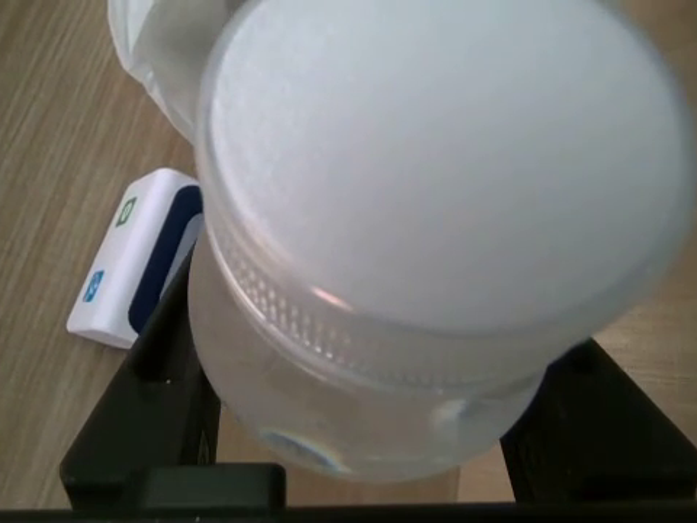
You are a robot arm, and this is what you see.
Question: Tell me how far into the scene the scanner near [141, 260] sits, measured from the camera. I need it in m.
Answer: Roughly 0.227 m.

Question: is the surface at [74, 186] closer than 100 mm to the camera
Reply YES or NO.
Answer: NO

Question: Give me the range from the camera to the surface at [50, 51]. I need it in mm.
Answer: Maybe 264 mm.

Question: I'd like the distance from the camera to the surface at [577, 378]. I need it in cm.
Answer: It's roughly 8.2 cm from the lens.

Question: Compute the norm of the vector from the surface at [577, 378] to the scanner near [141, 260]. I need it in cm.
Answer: That's roughly 20.3 cm.

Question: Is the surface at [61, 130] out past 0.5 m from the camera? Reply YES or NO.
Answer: NO

